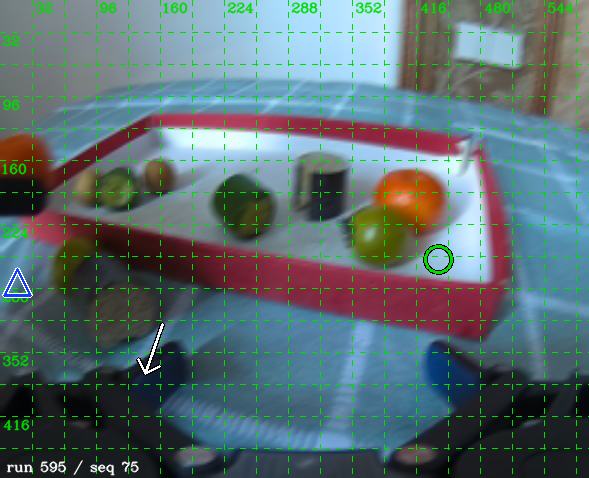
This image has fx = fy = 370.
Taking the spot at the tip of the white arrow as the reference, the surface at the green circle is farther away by 109 mm.
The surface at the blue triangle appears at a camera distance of 195 mm.
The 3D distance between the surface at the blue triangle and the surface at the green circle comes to 267 mm.
